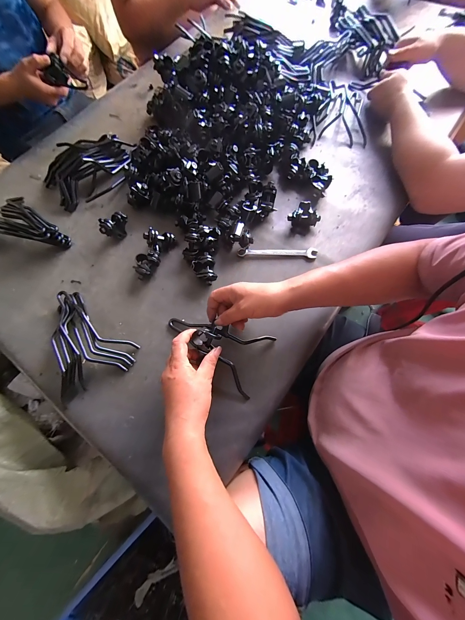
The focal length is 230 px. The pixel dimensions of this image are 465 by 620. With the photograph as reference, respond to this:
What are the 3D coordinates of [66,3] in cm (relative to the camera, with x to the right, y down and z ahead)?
(-89.5, -165.6, 123.7)

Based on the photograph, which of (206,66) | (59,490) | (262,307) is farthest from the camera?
(206,66)

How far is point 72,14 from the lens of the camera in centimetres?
127.3

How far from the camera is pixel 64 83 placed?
0.580 metres

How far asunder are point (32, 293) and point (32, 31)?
770mm

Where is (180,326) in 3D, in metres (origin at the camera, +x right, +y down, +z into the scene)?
(-0.102, 0.033, 0.446)

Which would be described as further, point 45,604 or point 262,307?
point 45,604

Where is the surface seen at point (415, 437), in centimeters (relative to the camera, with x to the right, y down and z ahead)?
(18.2, 12.7, 22.8)

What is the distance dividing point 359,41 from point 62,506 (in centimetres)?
138.4

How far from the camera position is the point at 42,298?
1.584ft

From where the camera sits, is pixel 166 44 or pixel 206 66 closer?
pixel 206 66

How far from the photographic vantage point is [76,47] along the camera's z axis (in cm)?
57.1

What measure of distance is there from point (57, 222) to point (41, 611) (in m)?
1.633

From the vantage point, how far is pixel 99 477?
18.16 inches

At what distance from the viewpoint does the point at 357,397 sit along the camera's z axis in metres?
0.328

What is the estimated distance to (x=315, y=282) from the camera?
0.352m

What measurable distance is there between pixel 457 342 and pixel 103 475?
0.619 meters

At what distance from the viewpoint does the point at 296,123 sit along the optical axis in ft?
1.879

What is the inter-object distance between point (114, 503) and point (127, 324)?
1.245ft

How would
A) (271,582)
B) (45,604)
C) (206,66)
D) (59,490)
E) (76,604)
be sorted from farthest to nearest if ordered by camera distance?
(45,604) > (76,604) > (206,66) > (59,490) > (271,582)

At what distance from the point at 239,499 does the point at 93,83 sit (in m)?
2.255

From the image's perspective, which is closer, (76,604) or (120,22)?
(76,604)

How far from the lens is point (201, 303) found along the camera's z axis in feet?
1.527
